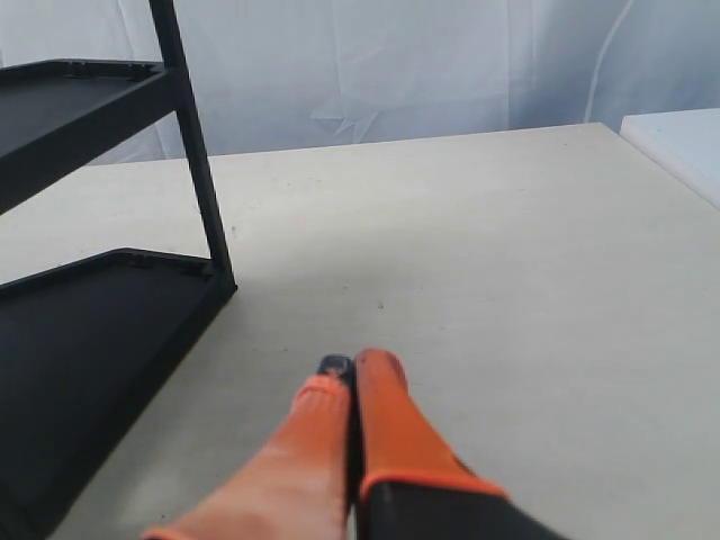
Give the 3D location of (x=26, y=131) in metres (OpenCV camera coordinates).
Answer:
(-0.167, -0.059, 0.282)

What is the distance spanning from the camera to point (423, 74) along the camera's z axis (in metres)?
0.705

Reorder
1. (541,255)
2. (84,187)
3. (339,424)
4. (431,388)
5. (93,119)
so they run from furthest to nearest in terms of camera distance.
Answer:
1. (84,187)
2. (541,255)
3. (431,388)
4. (93,119)
5. (339,424)

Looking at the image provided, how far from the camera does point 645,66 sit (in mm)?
708

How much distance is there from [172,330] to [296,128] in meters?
0.428

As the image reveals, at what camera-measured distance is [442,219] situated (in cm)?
52.4

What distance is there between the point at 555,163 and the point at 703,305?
24.8 cm

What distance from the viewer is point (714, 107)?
2.435ft

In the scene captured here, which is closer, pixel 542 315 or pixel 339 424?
pixel 339 424

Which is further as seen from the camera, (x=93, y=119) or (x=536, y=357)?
(x=536, y=357)

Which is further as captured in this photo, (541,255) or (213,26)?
(213,26)

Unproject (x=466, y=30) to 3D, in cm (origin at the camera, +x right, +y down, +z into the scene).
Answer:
(13.0, -26.2, 67.5)

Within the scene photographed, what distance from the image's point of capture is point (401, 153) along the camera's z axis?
2.154ft

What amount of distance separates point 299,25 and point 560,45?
0.321m

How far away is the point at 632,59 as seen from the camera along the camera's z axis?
0.701 metres

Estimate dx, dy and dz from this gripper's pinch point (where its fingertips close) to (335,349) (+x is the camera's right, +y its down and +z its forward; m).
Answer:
(-0.015, 0.039, 0.266)

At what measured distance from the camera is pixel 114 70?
0.371m

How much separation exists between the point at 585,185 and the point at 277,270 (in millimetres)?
321

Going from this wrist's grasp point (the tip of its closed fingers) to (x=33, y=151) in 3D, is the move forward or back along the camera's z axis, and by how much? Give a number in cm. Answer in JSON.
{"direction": "forward", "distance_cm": 12.9}

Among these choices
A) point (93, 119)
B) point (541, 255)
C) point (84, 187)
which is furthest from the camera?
point (84, 187)

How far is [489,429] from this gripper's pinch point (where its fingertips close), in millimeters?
228

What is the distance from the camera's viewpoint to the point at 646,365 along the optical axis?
35.5 cm

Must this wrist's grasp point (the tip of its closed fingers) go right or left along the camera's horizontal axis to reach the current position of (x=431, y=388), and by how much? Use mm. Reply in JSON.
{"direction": "right", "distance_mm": 47}

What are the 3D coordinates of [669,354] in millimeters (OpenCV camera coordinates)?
(201, 70, 361)

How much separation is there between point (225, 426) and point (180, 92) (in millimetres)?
209

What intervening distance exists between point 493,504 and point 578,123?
76.1 cm

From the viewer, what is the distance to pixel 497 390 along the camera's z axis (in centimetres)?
34.5
